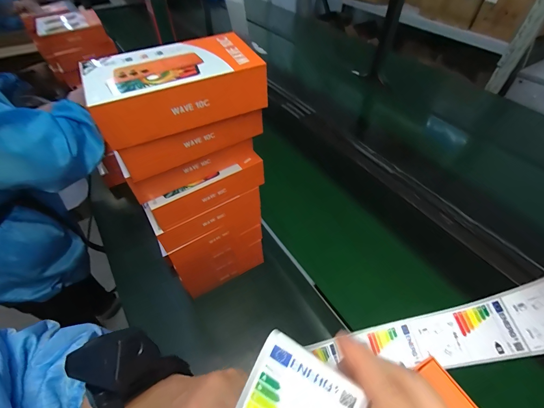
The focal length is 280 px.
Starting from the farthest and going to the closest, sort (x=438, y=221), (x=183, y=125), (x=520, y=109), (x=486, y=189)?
(x=486, y=189) > (x=520, y=109) > (x=438, y=221) > (x=183, y=125)

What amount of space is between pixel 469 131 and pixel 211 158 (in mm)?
2228

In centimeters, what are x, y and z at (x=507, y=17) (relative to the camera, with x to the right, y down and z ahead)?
(132.6, -104.8, 159.2)

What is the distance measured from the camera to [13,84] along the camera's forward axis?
112.7 cm

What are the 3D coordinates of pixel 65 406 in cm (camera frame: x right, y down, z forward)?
(-16.5, 16.1, 22.5)

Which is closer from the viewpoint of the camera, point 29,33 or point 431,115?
point 29,33

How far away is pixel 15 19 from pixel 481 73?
2426 millimetres

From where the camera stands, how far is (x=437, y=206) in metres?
0.837

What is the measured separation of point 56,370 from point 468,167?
2473mm

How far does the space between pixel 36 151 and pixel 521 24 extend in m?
2.258

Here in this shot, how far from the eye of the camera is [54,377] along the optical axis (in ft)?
0.740

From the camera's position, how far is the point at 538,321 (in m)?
0.252

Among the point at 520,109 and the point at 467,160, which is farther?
the point at 467,160

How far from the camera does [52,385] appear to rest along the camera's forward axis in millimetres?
222

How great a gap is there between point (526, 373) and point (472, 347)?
73.4 centimetres

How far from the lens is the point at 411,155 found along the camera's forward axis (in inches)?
90.33

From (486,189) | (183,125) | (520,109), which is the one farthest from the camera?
(486,189)

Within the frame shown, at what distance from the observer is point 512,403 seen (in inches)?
29.55

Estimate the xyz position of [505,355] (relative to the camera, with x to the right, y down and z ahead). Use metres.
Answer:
(0.222, 0.144, 0.270)

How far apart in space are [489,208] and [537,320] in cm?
214.5

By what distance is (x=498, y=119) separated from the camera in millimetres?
1846

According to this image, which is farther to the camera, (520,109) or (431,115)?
(431,115)

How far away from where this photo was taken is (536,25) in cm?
148.5
